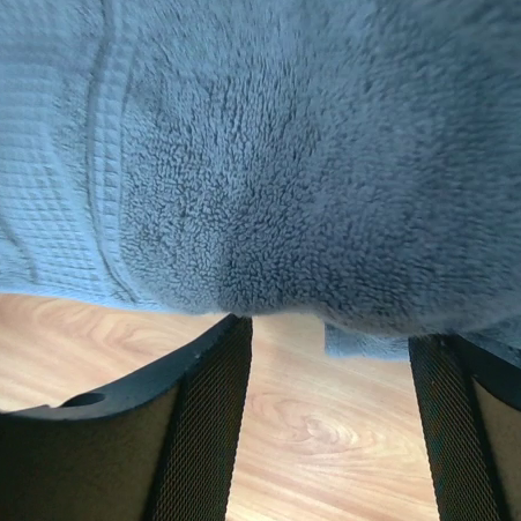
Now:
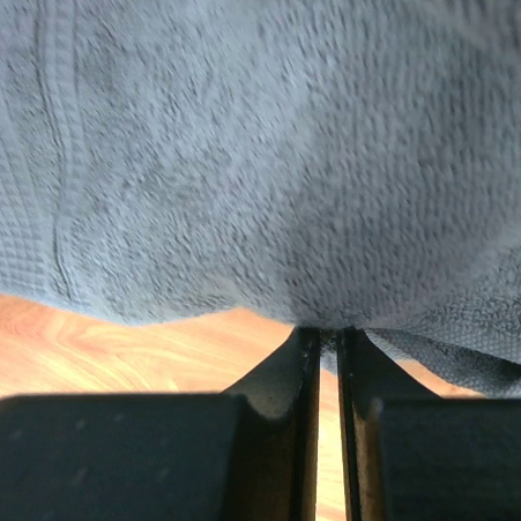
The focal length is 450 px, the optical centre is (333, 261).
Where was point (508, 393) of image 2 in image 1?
out of view
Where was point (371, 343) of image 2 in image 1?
on the gripper
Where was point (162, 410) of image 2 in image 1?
on the gripper
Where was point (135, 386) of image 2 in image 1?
hidden
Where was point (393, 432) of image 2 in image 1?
on the gripper
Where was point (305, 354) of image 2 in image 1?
on the gripper
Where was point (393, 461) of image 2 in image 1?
on the gripper
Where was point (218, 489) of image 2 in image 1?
on the gripper
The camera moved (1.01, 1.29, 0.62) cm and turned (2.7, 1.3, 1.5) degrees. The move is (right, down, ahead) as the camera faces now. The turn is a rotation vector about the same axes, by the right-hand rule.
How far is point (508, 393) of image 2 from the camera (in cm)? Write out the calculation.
Match in image 1: out of view, so can't triangulate
Depth by eye ≈ 13.8 cm
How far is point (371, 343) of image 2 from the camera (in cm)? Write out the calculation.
Match in image 1: it moves with the camera, so can't triangulate
Depth by eye ≈ 11.2 cm
